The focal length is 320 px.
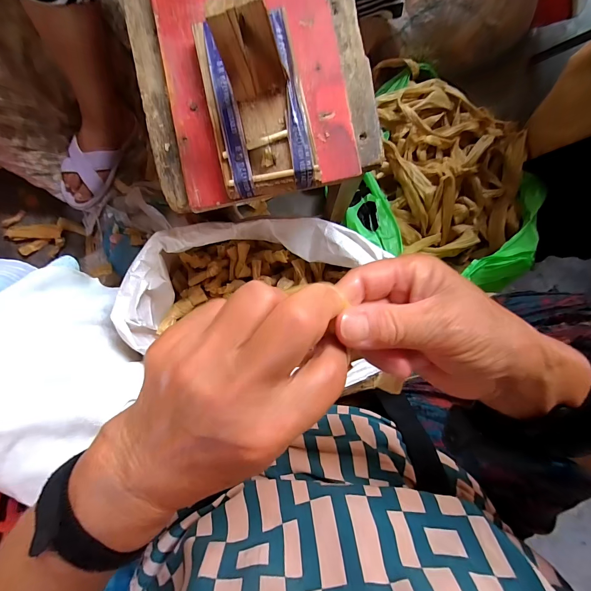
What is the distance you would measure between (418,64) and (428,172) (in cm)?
25.1

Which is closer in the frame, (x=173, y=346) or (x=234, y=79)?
(x=173, y=346)

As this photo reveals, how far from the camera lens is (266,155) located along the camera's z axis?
28.8cm

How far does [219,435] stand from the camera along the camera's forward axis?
128mm

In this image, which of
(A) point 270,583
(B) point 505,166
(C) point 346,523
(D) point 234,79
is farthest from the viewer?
(B) point 505,166

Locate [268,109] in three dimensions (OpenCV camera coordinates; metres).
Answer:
(-0.025, -0.169, 0.289)

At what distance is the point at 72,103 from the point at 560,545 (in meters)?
1.453

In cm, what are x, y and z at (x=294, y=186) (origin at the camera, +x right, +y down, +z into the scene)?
(-0.1, -10.1, 29.6)

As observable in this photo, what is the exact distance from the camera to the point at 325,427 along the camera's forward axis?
32.5 cm

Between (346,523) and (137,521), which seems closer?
(137,521)

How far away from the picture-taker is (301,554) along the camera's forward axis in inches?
9.25

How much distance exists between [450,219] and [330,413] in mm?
451

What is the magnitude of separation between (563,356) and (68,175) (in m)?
0.817

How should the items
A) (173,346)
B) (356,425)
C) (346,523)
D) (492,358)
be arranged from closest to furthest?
(173,346)
(492,358)
(346,523)
(356,425)

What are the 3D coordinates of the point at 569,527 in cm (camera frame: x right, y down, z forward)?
(63.5, 53.9, 74.0)

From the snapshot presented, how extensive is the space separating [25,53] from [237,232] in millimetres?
565

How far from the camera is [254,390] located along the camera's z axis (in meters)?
0.127

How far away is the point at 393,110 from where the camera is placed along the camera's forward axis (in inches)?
26.00

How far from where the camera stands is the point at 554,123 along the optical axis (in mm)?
550

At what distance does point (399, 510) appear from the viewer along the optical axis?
251 millimetres

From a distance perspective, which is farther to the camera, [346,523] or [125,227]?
[125,227]

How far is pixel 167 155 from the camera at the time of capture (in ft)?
1.051

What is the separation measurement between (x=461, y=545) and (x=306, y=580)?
11.4 cm
